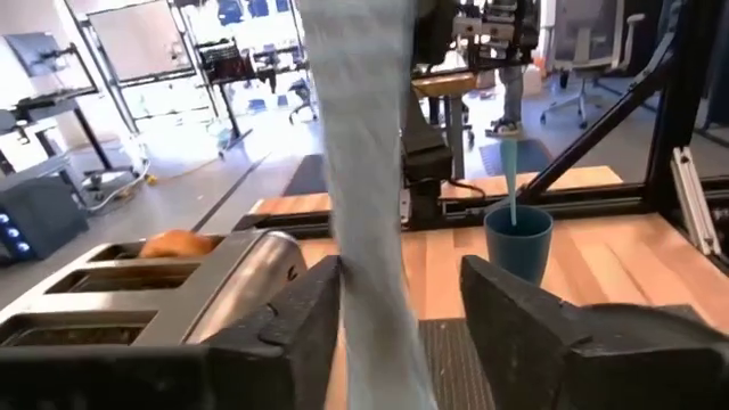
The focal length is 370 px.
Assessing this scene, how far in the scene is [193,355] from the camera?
35 millimetres

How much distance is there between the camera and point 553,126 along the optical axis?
328.4 centimetres

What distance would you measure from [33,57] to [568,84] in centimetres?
501.4

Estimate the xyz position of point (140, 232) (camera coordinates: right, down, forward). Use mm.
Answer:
(-1656, 177, 2665)

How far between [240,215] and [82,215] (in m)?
1.427

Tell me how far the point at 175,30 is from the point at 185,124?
1.081 metres

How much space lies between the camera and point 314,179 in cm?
298.4

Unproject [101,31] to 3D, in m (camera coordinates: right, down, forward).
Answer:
(-2.722, -1.814, 3.728)

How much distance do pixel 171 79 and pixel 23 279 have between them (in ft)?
7.988

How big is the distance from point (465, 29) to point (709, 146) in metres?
3.166

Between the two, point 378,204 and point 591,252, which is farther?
point 591,252

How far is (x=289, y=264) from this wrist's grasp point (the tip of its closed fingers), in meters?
0.261

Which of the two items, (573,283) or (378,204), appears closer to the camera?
(378,204)

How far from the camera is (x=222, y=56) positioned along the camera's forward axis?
3.814m

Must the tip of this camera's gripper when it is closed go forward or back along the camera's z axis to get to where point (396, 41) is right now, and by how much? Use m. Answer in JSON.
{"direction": "back", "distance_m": 0.020}

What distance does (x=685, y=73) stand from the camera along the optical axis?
1.573ft

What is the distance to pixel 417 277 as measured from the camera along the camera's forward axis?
54.4 centimetres

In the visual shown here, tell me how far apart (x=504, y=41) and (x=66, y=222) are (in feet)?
11.475

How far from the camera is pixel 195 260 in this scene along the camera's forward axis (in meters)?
0.325

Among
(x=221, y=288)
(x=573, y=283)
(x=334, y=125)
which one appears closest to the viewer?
(x=334, y=125)

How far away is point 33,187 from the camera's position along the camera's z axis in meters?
2.610

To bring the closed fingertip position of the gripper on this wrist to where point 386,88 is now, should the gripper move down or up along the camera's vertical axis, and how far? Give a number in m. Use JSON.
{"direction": "up", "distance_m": 0.049}

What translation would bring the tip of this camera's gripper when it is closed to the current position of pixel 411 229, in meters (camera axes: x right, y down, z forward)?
(0.067, 0.018, 0.543)

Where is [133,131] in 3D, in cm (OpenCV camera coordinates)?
(-260.6, -85.8, 406.7)

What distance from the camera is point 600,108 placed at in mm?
3401

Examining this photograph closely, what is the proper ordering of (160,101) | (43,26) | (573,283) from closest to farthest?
1. (573,283)
2. (43,26)
3. (160,101)

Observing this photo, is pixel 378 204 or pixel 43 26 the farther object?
pixel 43 26
